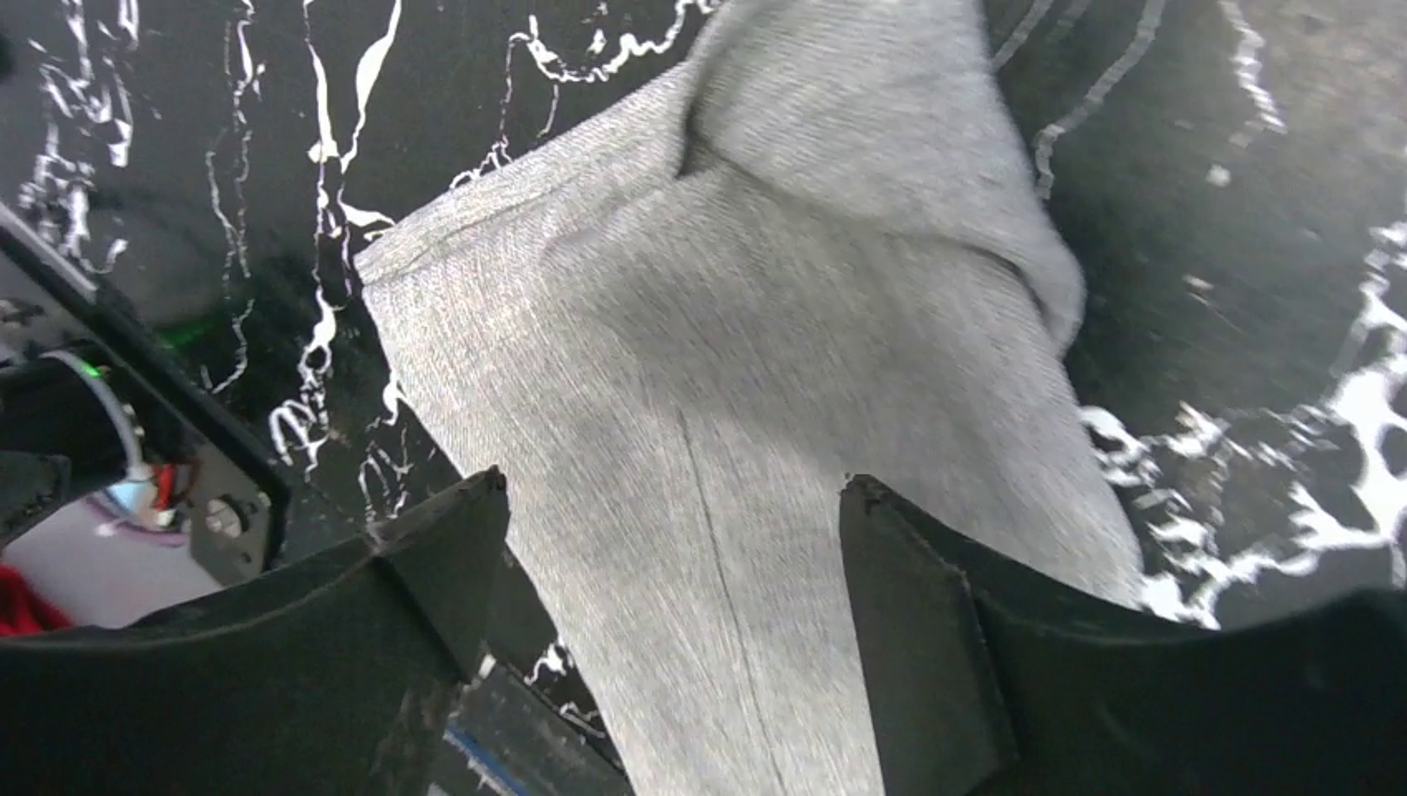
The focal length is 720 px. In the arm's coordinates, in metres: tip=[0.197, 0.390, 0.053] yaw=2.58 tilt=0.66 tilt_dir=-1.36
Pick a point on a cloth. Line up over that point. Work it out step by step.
Cloth: pixel (740, 305)
Where the gripper would land: (729, 434)
Error right in the picture ~ 0.006 m
Error up in the picture ~ 0.035 m
Picture right, in the arm's axes = (cos(yaw), sin(yaw)) = (cos(2.58), sin(2.58)) = (-0.846, 0.533)
Picture up, in the arm's axes = (-sin(yaw), cos(yaw)) = (-0.533, -0.846)
Move = error right * picture right + error up * picture up = 0.006 * (-0.846, 0.533) + 0.035 * (-0.533, -0.846) = (-0.024, -0.026) m
New position = tip + move = (0.197, 0.390) + (-0.024, -0.026) = (0.173, 0.364) m
Length of the move = sqrt((-0.024)**2 + (-0.026)**2) = 0.035 m
Lined up before the move (within 0.02 m)? 0.035 >= 0.02, so no
